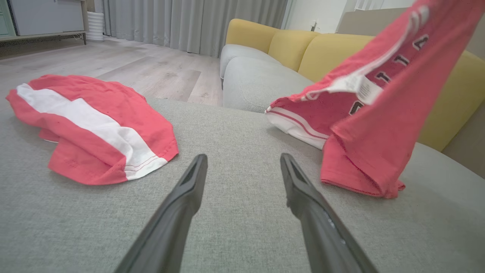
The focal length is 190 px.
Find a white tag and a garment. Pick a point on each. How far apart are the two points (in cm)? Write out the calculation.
White tag: pixel (369, 90), depth ~ 21.9 cm
Garment: pixel (93, 116), depth ~ 21.9 cm
Difference across the image ~ 33.5 cm
Depth difference = 21.9 - 21.9 = 0.0 cm
Total distance = sqrt(difference across the image**2 + depth difference**2) = sqrt(33.5**2 + 0.0**2) = 33.5 cm
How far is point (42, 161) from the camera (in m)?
0.185
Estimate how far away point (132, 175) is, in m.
0.190
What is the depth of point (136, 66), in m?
1.841
